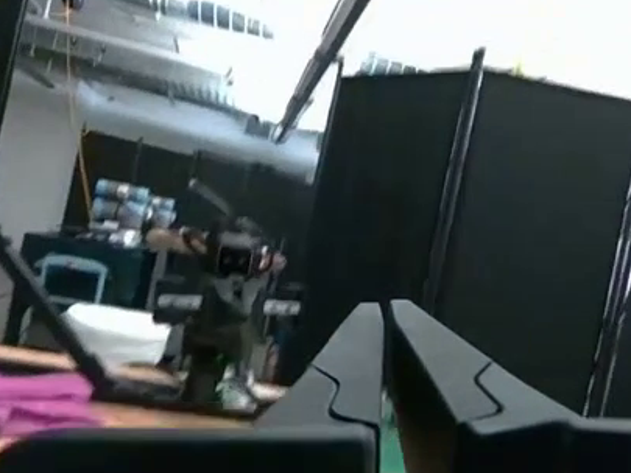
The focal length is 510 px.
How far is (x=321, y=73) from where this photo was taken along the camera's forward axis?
3417 mm

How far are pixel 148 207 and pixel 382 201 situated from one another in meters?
1.74

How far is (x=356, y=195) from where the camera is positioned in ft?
5.02

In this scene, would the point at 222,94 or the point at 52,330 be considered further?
the point at 222,94

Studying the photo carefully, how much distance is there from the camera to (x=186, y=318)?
61.6cm

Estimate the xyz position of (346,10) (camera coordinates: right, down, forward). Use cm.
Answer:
(14.3, -103.2, 229.5)

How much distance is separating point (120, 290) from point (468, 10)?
2699mm

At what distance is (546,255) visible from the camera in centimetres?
136.5

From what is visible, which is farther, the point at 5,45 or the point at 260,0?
the point at 260,0

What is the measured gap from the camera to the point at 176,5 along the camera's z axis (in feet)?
11.16

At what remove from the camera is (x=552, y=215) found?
1.37 meters

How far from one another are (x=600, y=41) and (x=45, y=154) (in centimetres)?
414.7

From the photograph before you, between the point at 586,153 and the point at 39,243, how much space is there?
2.39 meters

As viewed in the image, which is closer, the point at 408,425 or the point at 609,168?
the point at 408,425

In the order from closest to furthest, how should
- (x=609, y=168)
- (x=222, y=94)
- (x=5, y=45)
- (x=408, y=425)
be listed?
1. (x=408, y=425)
2. (x=5, y=45)
3. (x=609, y=168)
4. (x=222, y=94)

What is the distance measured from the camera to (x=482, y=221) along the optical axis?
4.507 ft

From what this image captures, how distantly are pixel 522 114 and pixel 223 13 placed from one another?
2.64 m

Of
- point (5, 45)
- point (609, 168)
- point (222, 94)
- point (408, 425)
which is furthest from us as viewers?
point (222, 94)

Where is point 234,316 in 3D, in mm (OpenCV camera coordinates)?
(-95, 94, 596)

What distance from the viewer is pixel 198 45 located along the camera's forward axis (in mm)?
3858

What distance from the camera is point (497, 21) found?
10.691 feet

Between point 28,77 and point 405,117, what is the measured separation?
3.72 metres

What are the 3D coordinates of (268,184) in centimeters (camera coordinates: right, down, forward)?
(-37.8, -42.5, 414.2)
